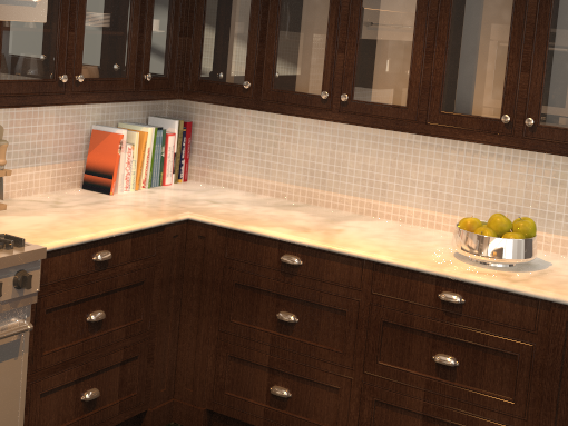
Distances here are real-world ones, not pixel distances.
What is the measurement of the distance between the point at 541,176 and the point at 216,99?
1441 mm

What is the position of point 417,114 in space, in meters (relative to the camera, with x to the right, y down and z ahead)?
(0.53, -0.40, 3.91)

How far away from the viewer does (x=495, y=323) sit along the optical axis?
354 centimetres

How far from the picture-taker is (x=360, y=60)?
4.00 m

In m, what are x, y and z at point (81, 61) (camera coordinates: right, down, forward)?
(-0.81, -0.60, 3.86)

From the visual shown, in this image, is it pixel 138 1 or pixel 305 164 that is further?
pixel 305 164

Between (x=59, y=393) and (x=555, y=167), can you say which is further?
(x=555, y=167)

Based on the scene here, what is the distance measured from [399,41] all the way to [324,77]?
37 centimetres

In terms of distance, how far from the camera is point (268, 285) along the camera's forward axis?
400 centimetres

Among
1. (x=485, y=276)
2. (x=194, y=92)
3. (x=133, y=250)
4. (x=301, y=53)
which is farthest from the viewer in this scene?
(x=194, y=92)

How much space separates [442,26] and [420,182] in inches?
29.7

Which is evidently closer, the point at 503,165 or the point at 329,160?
the point at 503,165

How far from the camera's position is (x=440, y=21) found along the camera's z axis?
3.80 meters

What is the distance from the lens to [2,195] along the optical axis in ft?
12.7

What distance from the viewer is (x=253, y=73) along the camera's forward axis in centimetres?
426

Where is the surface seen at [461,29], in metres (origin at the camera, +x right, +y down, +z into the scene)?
(0.69, -0.71, 3.77)

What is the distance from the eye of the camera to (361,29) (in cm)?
398

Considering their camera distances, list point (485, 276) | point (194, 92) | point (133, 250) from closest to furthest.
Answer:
point (485, 276), point (133, 250), point (194, 92)

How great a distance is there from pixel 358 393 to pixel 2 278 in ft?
4.70

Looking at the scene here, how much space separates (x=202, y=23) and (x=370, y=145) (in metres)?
0.93

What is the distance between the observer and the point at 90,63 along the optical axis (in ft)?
12.9

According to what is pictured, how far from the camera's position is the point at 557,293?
3403mm

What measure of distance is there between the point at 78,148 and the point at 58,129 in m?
0.17
